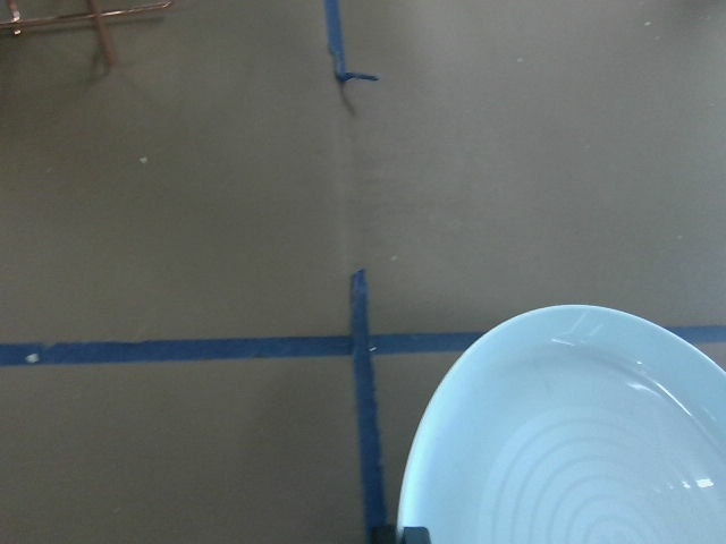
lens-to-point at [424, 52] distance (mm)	361
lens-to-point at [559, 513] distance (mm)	208
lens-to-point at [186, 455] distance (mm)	210
